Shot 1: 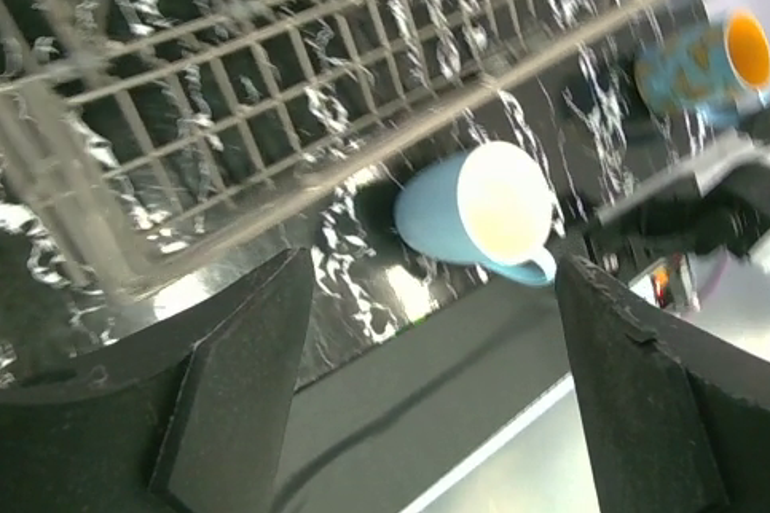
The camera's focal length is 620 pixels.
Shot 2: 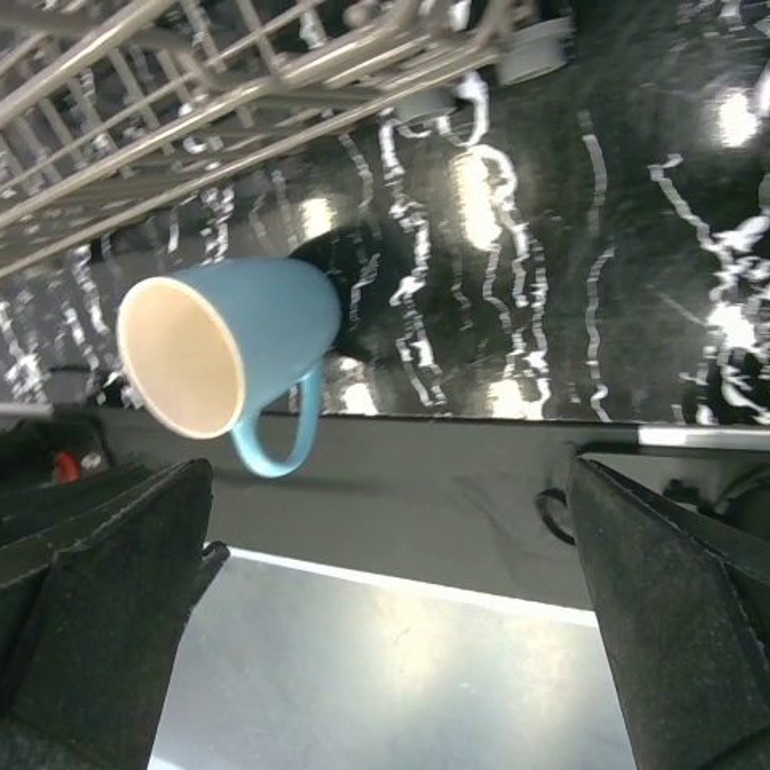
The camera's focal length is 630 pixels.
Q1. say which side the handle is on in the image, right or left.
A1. left

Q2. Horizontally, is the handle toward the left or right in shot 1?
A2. right

